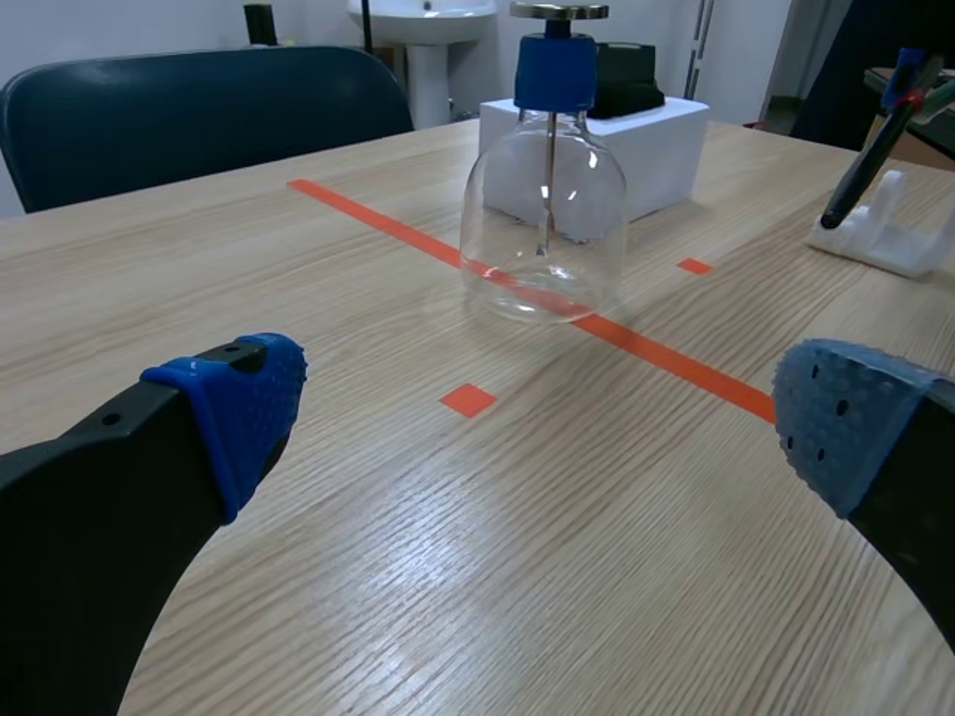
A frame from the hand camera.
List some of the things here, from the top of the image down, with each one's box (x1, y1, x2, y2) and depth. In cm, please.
clear glass bottle: [461, 3, 627, 322]; 29.7 cm
dark blue chair: [0, 48, 413, 212]; 52.3 cm
white box: [479, 97, 709, 221]; 44.2 cm
white plastic holder: [809, 170, 955, 279]; 41.0 cm
black device: [0, 334, 306, 716]; 6.6 cm
black device: [773, 339, 955, 650]; 8.4 cm

